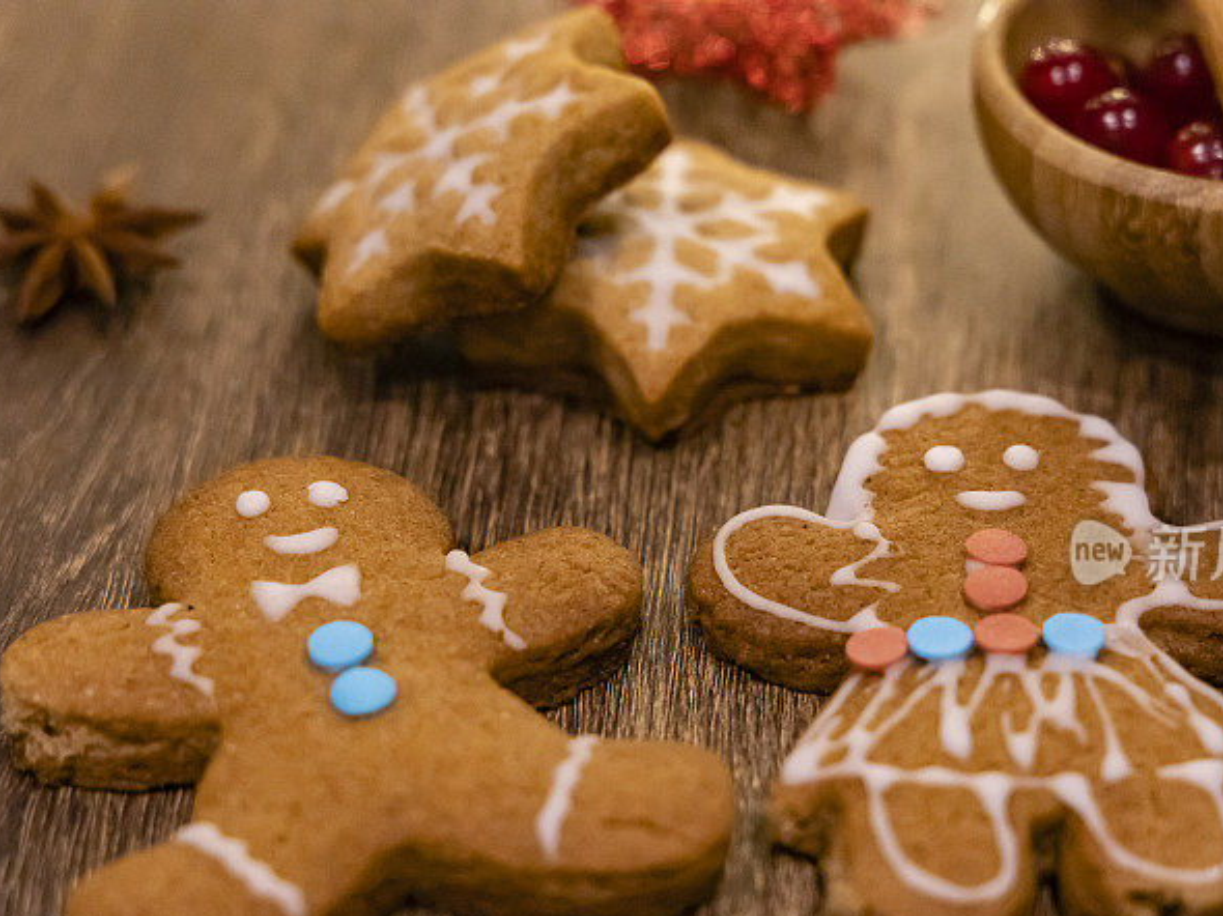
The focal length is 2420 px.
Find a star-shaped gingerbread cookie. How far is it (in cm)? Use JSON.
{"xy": [693, 295], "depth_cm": 31.7}
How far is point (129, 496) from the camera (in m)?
0.316
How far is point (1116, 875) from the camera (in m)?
0.257
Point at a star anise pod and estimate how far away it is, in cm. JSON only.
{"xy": [77, 243], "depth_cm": 34.5}
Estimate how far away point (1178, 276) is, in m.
0.312
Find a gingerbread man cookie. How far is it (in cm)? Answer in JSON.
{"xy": [355, 736], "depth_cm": 26.6}
